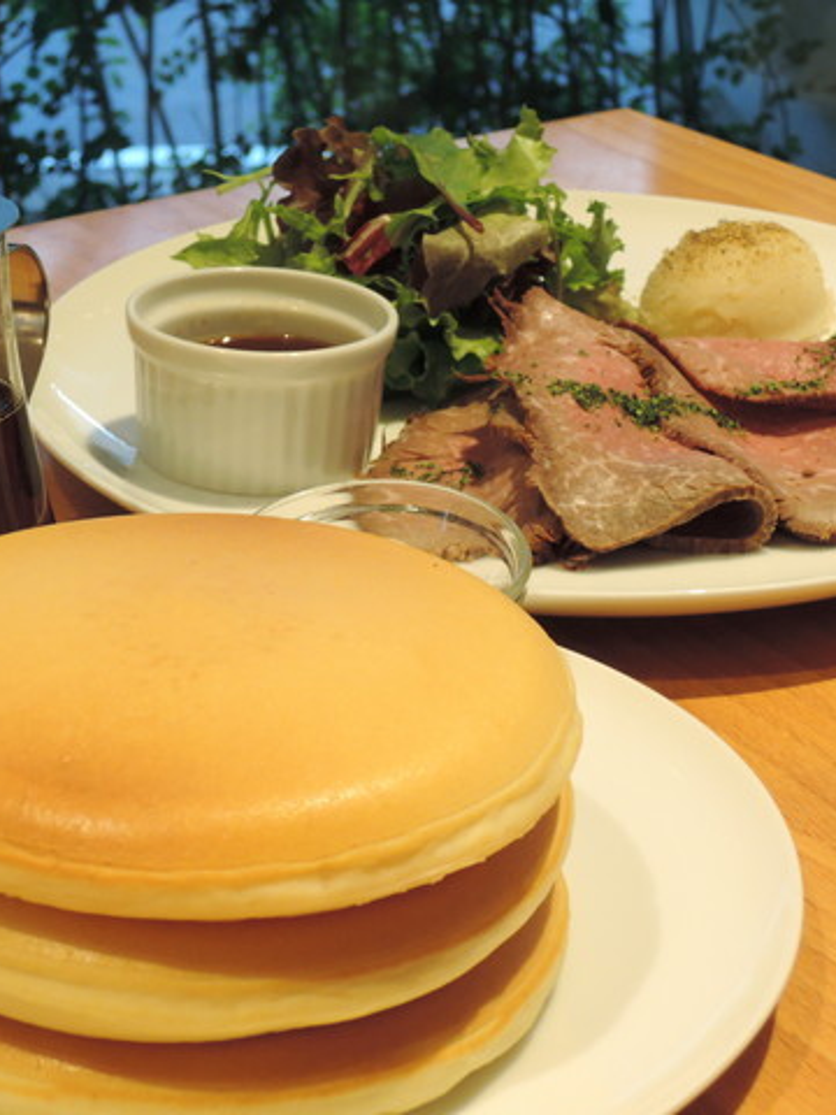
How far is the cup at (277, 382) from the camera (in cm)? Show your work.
Endpoints: (125, 324), (398, 324)
Real size ~ 7.0 cm
Size in pixels = 398 - 125 = 273 px
Focal length ~ 2570 px
Depth = focal length * real size / size in pixels = 2570 * 7.0 / 273 = 65.9 cm
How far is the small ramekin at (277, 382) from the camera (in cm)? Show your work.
Endpoints: (125, 324), (398, 324)
Real size ~ 7.0 cm
Size in pixels = 398 - 125 = 273 px
Depth = focal length * real size / size in pixels = 2570 * 7.0 / 273 = 65.9 cm
